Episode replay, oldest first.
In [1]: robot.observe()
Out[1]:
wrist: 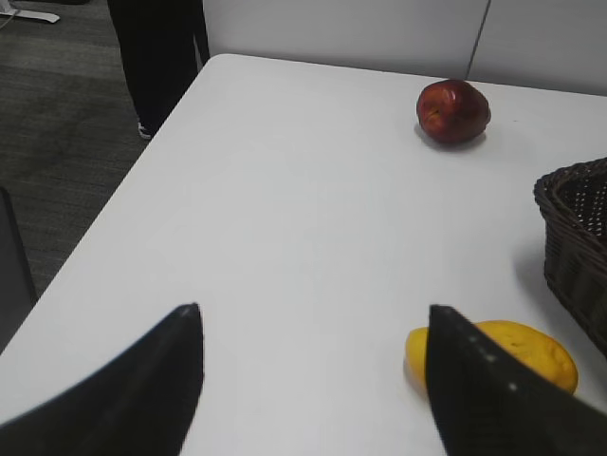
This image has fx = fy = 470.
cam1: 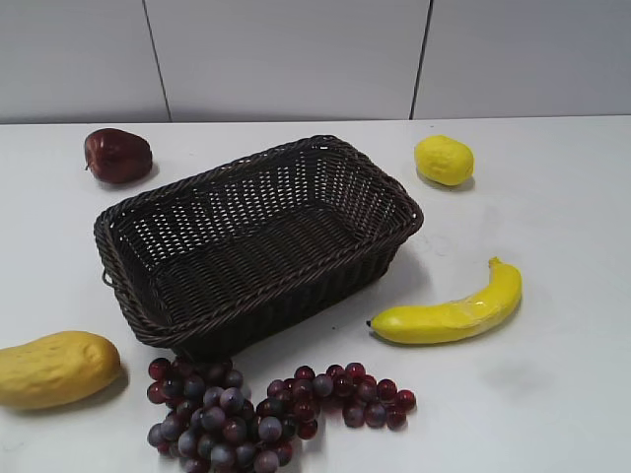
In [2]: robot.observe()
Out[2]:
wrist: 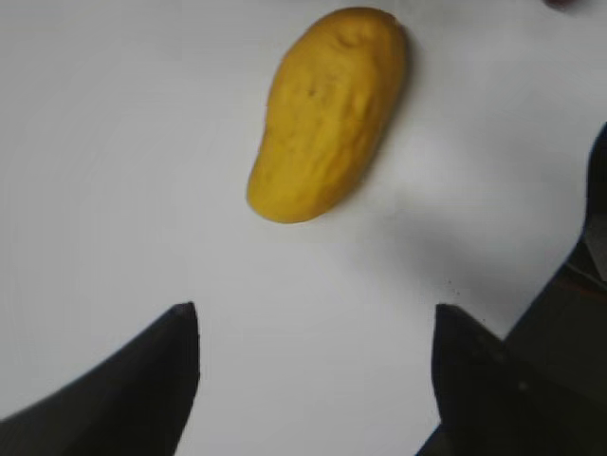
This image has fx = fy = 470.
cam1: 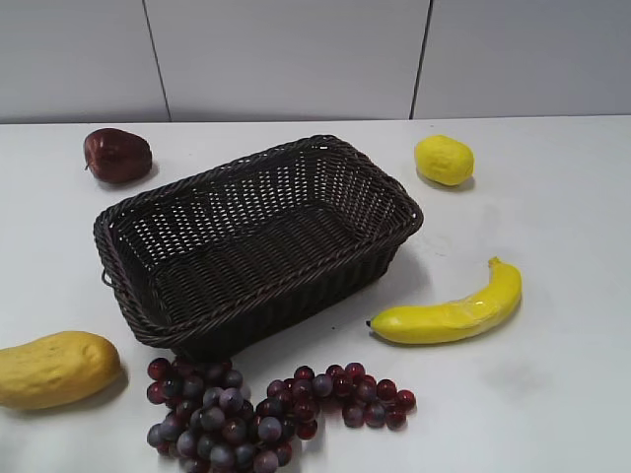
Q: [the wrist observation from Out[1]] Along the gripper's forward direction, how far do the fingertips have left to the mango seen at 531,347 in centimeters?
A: It's 18.2 centimeters.
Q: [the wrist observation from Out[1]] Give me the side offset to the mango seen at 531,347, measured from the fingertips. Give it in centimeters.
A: Roughly 16.1 centimeters right.
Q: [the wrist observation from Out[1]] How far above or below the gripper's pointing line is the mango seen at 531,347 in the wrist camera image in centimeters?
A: 13.9 centimeters down relative to the gripper axis.
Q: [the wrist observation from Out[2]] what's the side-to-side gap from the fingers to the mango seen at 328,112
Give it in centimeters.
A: Something like 0.9 centimeters right.
